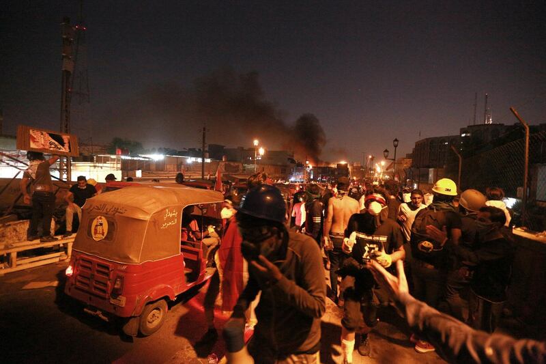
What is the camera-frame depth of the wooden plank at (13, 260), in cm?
589.8
